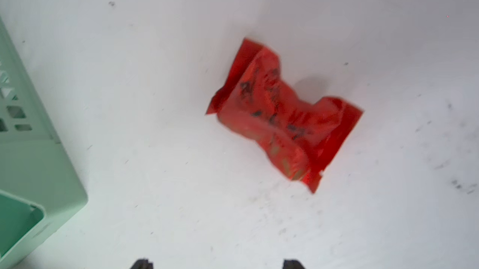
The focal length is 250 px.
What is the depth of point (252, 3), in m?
0.18
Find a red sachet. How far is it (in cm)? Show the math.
Pixel: (301, 132)
Endpoints: (227, 79), (336, 152)
Apparent size = sqrt((336 - 227)^2 + (152 - 79)^2) = 131 px
Real size: about 7.1 cm
Distance from the camera = focal length * real size / apparent size = 250 * 7.1 / 131 = 13.5 cm
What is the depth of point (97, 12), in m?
0.23
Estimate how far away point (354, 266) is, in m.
0.16
